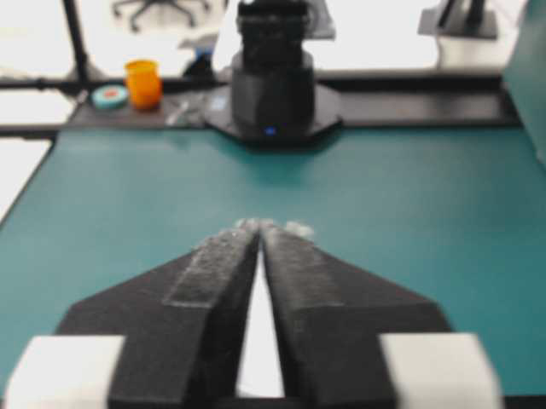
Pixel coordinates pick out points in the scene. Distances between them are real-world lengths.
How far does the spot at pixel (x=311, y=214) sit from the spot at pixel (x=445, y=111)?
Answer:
30.6 centimetres
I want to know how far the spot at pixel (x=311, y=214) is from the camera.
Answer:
62.4 centimetres
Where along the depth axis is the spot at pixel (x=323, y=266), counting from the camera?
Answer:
11.0 centimetres
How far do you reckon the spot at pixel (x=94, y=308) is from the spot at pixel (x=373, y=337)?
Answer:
4.2 centimetres
